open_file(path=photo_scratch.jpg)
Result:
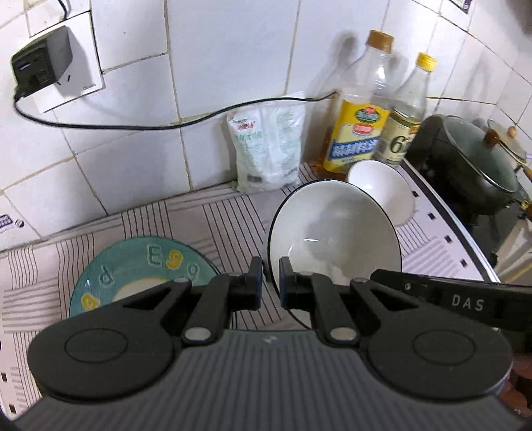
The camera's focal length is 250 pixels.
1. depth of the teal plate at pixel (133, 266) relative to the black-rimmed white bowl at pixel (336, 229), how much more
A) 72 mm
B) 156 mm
A
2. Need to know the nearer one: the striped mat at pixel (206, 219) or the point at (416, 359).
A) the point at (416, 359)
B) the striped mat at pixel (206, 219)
A
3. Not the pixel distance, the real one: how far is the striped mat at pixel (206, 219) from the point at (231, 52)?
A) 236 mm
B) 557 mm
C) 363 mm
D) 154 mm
A
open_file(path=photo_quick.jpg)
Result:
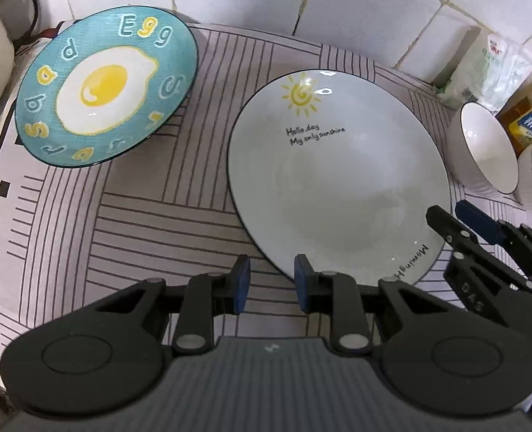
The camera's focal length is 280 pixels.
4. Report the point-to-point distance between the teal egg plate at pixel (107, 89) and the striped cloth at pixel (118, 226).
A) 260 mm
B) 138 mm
B
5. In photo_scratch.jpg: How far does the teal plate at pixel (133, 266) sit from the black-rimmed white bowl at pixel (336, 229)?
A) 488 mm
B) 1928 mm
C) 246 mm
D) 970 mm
C
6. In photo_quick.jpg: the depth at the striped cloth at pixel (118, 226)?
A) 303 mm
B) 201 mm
B
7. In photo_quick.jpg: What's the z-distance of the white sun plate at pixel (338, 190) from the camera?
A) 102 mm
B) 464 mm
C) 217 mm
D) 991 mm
C
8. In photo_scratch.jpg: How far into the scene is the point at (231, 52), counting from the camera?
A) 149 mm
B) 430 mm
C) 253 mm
C
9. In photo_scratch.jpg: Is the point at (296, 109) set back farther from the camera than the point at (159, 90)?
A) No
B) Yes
B
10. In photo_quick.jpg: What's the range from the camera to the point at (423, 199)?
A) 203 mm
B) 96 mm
A
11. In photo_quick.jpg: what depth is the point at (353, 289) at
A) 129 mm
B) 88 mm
B
